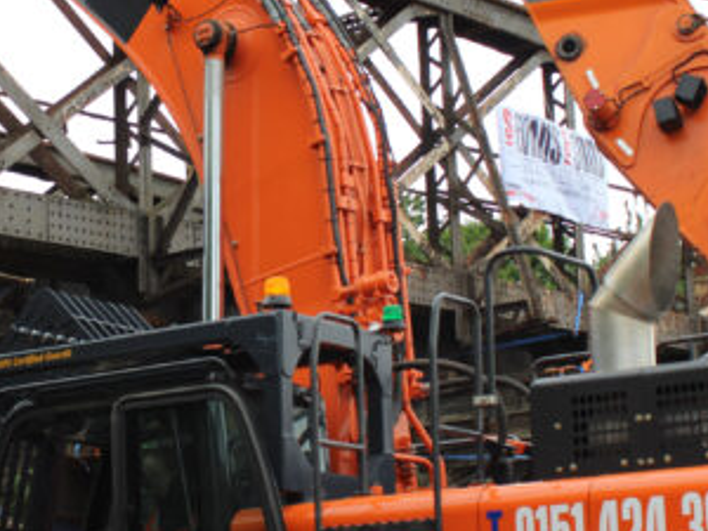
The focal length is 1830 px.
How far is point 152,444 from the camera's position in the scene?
6.22 meters

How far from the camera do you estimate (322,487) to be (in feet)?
20.1

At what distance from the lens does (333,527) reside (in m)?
5.90

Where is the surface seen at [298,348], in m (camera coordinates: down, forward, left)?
(0.28, 6.16, 0.19)

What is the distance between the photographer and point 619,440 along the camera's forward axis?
6060mm

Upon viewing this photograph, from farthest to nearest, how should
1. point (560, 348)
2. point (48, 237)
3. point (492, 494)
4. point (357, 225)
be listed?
1. point (560, 348)
2. point (48, 237)
3. point (357, 225)
4. point (492, 494)

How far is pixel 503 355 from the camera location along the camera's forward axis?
17.9 meters

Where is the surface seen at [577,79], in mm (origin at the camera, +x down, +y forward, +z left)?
(-1028, 10197, -1221)

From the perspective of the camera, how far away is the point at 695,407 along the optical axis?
19.6ft

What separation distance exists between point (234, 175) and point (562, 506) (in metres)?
4.08

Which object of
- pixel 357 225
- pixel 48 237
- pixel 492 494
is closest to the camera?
pixel 492 494

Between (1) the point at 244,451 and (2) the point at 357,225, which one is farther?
(2) the point at 357,225

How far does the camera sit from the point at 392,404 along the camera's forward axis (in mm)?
7013

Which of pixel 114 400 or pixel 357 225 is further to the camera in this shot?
pixel 357 225

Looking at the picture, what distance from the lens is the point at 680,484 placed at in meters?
5.55

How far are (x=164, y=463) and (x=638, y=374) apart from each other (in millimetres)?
1605

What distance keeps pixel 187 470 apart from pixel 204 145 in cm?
336

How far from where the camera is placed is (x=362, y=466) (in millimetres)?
6243

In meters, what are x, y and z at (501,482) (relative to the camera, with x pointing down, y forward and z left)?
(0.80, 6.83, -0.54)

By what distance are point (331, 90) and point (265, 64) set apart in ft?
1.55

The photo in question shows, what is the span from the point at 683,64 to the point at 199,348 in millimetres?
4566

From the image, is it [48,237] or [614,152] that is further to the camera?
[48,237]

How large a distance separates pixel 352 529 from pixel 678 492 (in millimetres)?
1032
